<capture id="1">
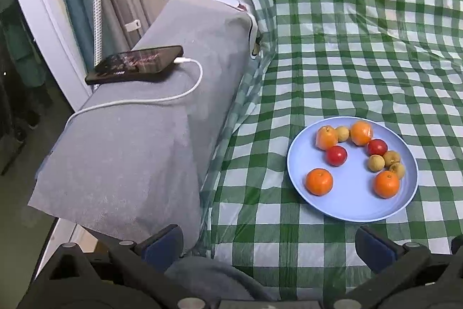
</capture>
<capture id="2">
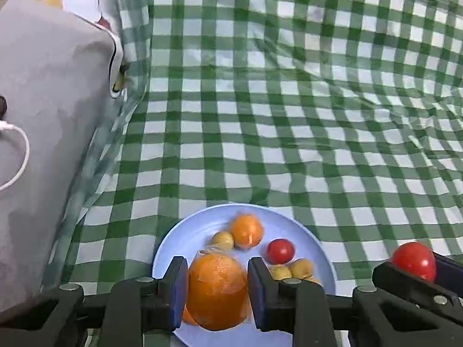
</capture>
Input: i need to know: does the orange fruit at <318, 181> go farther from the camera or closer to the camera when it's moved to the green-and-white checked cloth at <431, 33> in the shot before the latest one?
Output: farther
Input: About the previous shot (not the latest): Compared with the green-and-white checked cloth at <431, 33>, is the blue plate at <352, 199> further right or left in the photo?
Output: left
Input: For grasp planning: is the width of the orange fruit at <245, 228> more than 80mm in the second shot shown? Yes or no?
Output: no
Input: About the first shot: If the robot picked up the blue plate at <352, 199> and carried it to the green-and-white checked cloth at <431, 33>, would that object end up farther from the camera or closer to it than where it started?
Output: farther
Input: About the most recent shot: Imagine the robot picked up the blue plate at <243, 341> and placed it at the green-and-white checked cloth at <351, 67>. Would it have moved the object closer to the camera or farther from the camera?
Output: farther
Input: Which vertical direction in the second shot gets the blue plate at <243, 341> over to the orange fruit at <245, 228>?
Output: up
